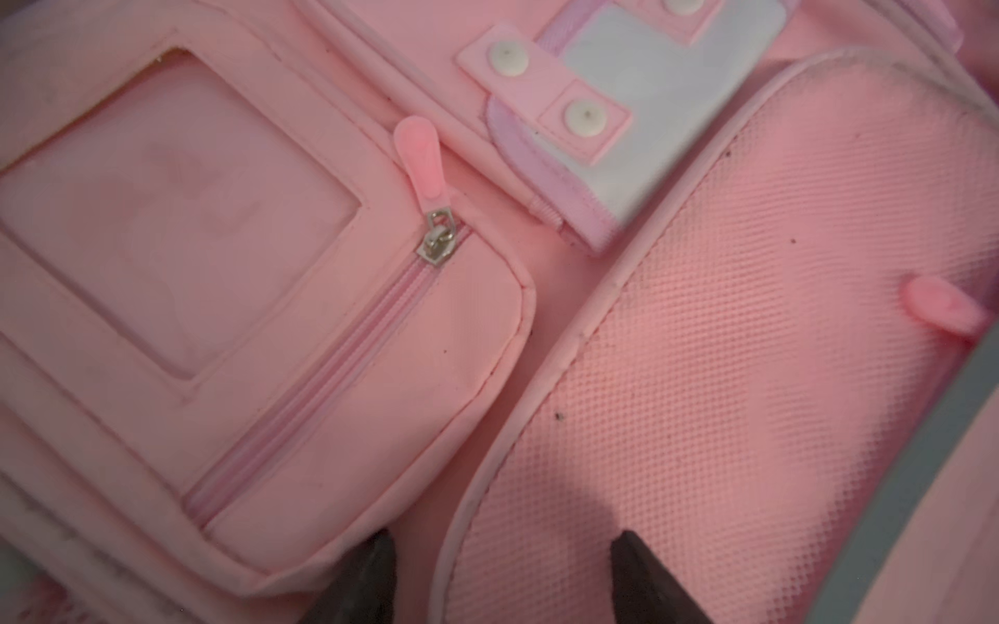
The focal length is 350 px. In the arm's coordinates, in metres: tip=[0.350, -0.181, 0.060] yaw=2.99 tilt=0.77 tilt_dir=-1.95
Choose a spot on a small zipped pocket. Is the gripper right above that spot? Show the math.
Small zipped pocket: pixel (334, 377)
Going straight down, the gripper lands at: (498, 515)
Gap right in the image ≈ -0.046 m
Gap up in the image ≈ 0.034 m
Image right, in the arm's axes = (cos(yaw), sin(yaw)) = (cos(2.99), sin(2.99)) = (-0.989, 0.151)
Image up, in the arm's axes = (-sin(yaw), cos(yaw)) = (-0.151, -0.989)
Move = gap right * image right + gap up * image up = -0.046 * (-0.989, 0.151) + 0.034 * (-0.151, -0.989) = (0.040, -0.041) m
Goal = tip + move = (0.350, -0.181) + (0.040, -0.041) = (0.390, -0.222) m
Distance to move = sqrt(0.040^2 + (-0.041)^2) = 0.057 m
Lined up (within 0.02 m)? 0.057 >= 0.02, so no
